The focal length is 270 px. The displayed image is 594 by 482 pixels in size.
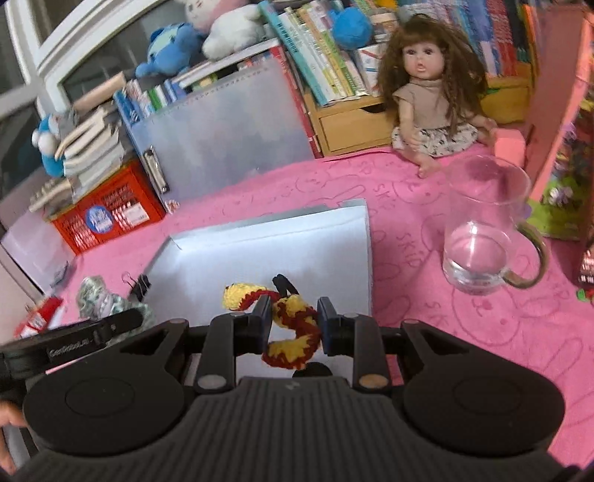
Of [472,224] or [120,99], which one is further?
[120,99]

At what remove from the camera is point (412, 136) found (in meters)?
0.368

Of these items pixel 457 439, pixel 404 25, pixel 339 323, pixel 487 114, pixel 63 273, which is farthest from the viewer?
pixel 63 273

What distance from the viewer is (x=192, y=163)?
0.513 metres

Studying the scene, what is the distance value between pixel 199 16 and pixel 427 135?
51.5 centimetres

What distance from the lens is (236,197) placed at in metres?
0.497

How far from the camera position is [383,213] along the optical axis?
33.1 centimetres

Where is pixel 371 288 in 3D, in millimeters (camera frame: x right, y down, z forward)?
(70, 47, 240)

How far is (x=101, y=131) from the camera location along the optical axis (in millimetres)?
439

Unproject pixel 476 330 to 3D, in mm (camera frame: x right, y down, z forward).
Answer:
(149, 77, 179)

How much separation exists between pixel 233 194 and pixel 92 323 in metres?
0.370

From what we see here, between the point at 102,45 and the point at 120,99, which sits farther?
the point at 102,45

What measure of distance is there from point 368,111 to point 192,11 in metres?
0.440

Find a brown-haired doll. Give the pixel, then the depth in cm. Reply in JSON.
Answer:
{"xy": [431, 93], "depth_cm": 35.0}

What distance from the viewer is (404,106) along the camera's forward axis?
0.372 m

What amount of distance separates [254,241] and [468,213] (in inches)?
10.17

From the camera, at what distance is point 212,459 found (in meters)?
0.033

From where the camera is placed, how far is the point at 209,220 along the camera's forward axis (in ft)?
1.542
